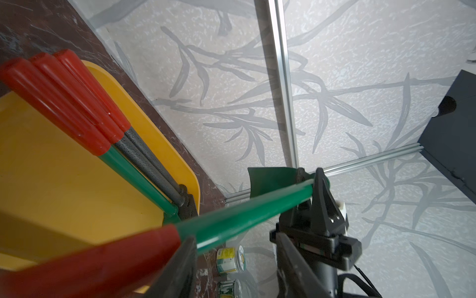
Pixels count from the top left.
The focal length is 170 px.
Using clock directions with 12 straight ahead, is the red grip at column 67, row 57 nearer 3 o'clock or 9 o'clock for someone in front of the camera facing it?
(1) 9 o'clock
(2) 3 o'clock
(2) 3 o'clock
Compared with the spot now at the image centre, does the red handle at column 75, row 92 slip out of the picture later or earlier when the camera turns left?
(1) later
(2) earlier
(1) later
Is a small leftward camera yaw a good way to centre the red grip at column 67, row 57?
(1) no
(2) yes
(2) yes
